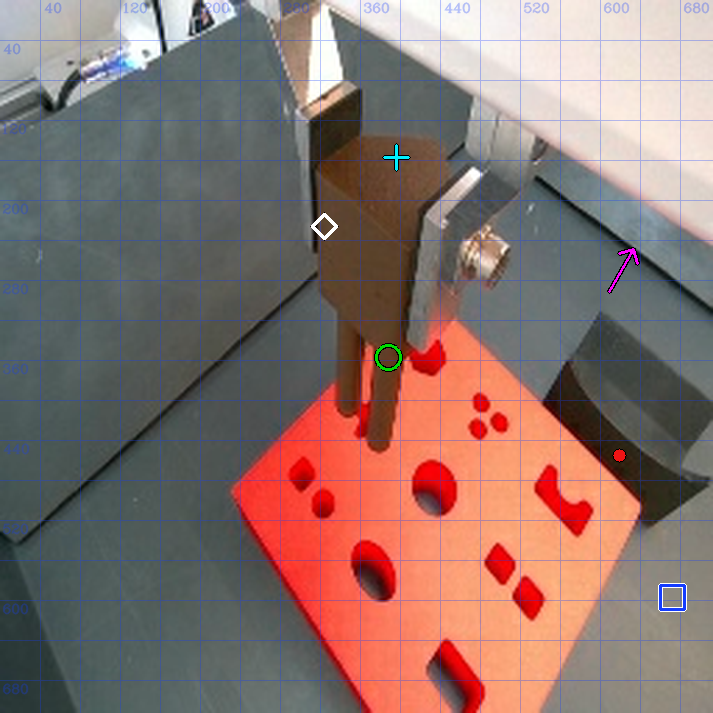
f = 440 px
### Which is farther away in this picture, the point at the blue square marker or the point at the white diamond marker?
point at the blue square marker

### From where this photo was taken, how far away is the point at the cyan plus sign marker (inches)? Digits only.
5.5

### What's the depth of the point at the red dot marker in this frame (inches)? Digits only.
14.7

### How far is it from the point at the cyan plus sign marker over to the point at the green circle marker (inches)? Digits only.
2.0

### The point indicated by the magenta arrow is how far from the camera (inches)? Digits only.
20.7

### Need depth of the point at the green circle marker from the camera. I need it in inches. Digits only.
6.0

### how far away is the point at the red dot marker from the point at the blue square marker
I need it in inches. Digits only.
3.7

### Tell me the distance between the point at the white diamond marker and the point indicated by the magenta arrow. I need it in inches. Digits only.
20.7

